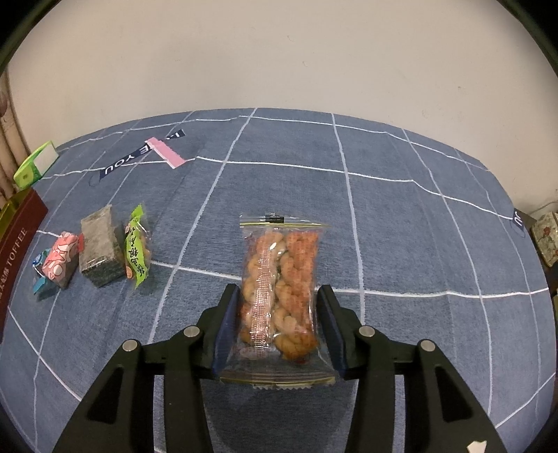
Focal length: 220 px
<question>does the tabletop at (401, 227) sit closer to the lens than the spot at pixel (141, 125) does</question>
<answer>yes</answer>
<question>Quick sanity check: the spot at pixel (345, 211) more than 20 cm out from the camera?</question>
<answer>no</answer>
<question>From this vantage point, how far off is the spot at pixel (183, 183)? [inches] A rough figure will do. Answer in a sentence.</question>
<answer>Relative to the camera, the spot at pixel (183, 183) sits at a depth of 8 in.</answer>
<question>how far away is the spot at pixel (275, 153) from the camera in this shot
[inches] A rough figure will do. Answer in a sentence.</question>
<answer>The estimated depth of the spot at pixel (275, 153) from the camera is 9 in.</answer>
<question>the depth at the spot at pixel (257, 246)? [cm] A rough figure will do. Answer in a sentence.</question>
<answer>In this image, the depth of the spot at pixel (257, 246) is roughly 12 cm.</answer>
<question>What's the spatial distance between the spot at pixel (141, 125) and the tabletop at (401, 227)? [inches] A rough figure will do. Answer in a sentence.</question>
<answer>A straight line from the spot at pixel (141, 125) to the tabletop at (401, 227) would be 18 in long.</answer>
